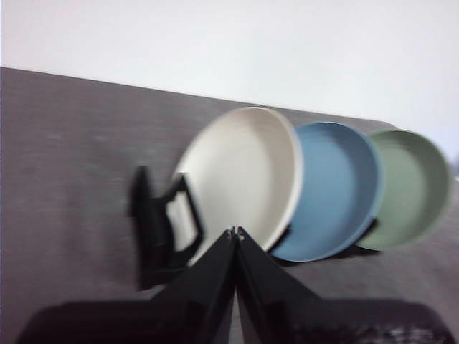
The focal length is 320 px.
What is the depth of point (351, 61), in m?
0.88
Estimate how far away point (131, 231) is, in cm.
42.4
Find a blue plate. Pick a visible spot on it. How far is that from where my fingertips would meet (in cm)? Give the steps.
Where the fingertips would meet: at (234, 238), depth ≈ 13.3 cm
Blue plate: at (343, 188), depth ≈ 43.8 cm
Ahead = object depth − fingertip depth = 43.8 − 13.3 = 30.5 cm
Right of the fingertips ≈ 14.5 cm
Down from the fingertips ≈ -0.6 cm
Distance = √(ahead² + right² + down²) = √(30.5² + 14.5² + (-0.6)²) = 33.8 cm
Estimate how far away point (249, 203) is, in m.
0.39
